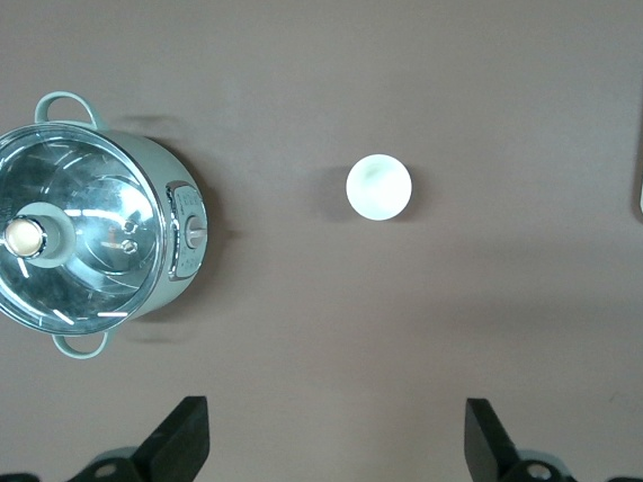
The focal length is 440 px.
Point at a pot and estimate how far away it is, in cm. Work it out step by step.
Location: (104, 240)
Endpoints: (18, 321), (144, 138)
Apparent size = √((144 - 18)² + (321 - 138)²) = 222 px
Physical size ≈ 26.1 cm
Distance from the camera = focal length · physical size / apparent size = 440 · 26.1 / 222 = 51.7 cm
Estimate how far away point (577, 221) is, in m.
0.595
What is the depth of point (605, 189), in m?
0.587
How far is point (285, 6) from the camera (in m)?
0.572
